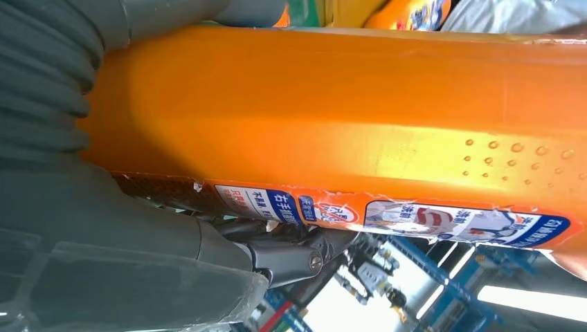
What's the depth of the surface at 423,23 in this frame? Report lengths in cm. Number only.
56.1
